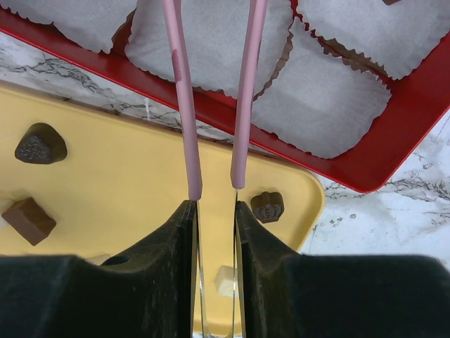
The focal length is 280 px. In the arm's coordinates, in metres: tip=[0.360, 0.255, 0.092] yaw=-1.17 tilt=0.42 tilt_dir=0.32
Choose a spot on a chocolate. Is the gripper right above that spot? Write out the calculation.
Chocolate: pixel (25, 216)
Spot straight below the gripper: (216, 155)
Offset right in the image: about -0.152 m
Offset up in the image: about -0.041 m
Image right, in the arm's axes = (cos(yaw), sin(yaw)) = (cos(-1.17), sin(-1.17)) = (0.390, -0.921)
Image up, in the arm's axes = (-sin(yaw), cos(yaw)) = (0.921, 0.390)
Move = offset right * image right + offset up * image up = -0.152 * (0.390, -0.921) + (-0.041) * (0.921, 0.390) = (-0.097, 0.124) m
New position = tip + move = (0.360, 0.255) + (-0.097, 0.124) = (0.263, 0.379) m
Length of the move = sqrt((-0.097)^2 + 0.124^2) = 0.157 m
Lined up (within 0.02 m)? 0.157 >= 0.02, so no
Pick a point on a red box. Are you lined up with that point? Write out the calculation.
Red box: pixel (419, 102)
Spot straight below the gripper: (216, 155)
Offset right in the image: about 0.119 m
Offset up in the image: about 0.046 m
Image right, in the arm's axes = (cos(yaw), sin(yaw)) = (cos(-1.17), sin(-1.17)) = (0.390, -0.921)
Image up, in the arm's axes = (-sin(yaw), cos(yaw)) = (0.921, 0.390)
Move = offset right * image right + offset up * image up = 0.119 * (0.390, -0.921) + 0.046 * (0.921, 0.390) = (0.089, -0.092) m
New position = tip + move = (0.360, 0.255) + (0.089, -0.092) = (0.449, 0.163) m
Length of the move = sqrt(0.089^2 + (-0.092)^2) = 0.128 m
Lined up (within 0.02 m)? 0.128 >= 0.02, so no
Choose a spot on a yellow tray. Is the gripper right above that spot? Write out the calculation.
Yellow tray: pixel (119, 184)
Spot straight below the gripper: (216, 155)
Offset right in the image: about -0.080 m
Offset up in the image: about -0.024 m
Image right, in the arm's axes = (cos(yaw), sin(yaw)) = (cos(-1.17), sin(-1.17)) = (0.390, -0.921)
Image up, in the arm's axes = (-sin(yaw), cos(yaw)) = (0.921, 0.390)
Move = offset right * image right + offset up * image up = -0.080 * (0.390, -0.921) + (-0.024) * (0.921, 0.390) = (-0.053, 0.064) m
New position = tip + move = (0.360, 0.255) + (-0.053, 0.064) = (0.307, 0.319) m
Length of the move = sqrt((-0.053)^2 + 0.064^2) = 0.083 m
Lined up (within 0.02 m)? 0.083 >= 0.02, so no
